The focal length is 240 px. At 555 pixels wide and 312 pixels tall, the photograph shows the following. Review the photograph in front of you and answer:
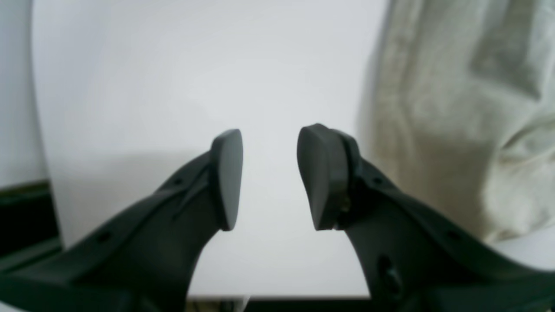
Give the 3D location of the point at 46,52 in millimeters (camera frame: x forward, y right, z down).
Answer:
(260, -266, -120)

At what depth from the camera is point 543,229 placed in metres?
0.166

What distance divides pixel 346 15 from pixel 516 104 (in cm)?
13.2

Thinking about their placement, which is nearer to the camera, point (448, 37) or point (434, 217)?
point (434, 217)

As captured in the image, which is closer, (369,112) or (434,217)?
(434,217)

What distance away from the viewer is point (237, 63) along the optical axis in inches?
7.97

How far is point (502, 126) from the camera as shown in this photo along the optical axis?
0.160 metres

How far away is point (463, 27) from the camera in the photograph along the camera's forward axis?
14.4 cm

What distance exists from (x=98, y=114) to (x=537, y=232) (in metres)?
0.403

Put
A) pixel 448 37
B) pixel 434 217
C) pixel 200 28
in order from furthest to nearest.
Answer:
pixel 200 28 → pixel 448 37 → pixel 434 217

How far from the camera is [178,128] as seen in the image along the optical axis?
227 millimetres

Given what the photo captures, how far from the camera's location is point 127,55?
9.05 inches

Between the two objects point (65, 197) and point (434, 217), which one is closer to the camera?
point (434, 217)

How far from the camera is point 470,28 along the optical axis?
0.468 ft

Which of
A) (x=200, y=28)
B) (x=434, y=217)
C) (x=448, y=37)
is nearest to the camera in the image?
(x=434, y=217)

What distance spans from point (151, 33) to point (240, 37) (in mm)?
92

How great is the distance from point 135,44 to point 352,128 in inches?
8.60

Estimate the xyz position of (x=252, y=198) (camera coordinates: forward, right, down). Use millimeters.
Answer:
(219, -27, 37)

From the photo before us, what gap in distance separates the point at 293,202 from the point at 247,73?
0.119 meters

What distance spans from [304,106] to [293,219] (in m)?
0.100

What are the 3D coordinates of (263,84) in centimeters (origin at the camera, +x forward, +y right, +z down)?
(20.0, -1.6, -6.3)

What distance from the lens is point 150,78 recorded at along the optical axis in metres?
0.227

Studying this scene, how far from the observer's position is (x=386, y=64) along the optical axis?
17.3cm
